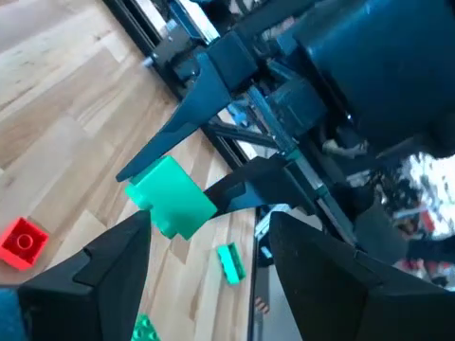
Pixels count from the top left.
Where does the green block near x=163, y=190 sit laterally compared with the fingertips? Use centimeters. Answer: left by 2.3cm
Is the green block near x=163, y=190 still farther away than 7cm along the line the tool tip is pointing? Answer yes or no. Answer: no
